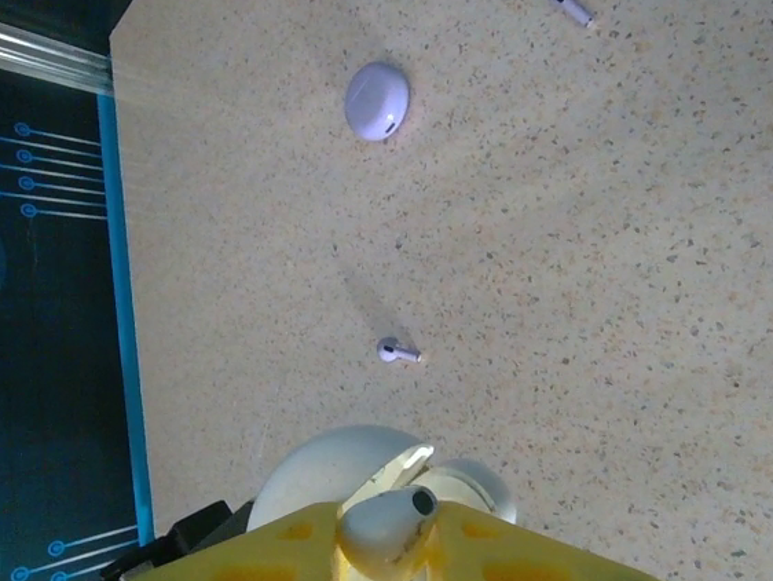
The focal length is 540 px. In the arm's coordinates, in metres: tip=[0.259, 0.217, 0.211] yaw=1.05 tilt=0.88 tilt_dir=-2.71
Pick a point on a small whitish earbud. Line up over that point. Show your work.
Small whitish earbud: at (391, 353)
Where the gripper would land: (386, 532)
Error right in the picture: about -0.180 m
Error up in the picture: about 0.024 m
Picture right, in the arm's axes = (cos(yaw), sin(yaw)) = (cos(1.05), sin(1.05)) = (0.498, 0.867)
Picture up, in the arm's axes = (-sin(yaw), cos(yaw)) = (-0.867, 0.498)
Move = error right * picture right + error up * picture up = -0.180 * (0.498, 0.867) + 0.024 * (-0.867, 0.498) = (-0.110, -0.144) m
New position = tip + move = (0.259, 0.217) + (-0.110, -0.144) = (0.149, 0.073) m
Length of the move = sqrt((-0.110)^2 + (-0.144)^2) = 0.181 m
Lined up already (within 0.02 m)? 0.181 >= 0.02, so no
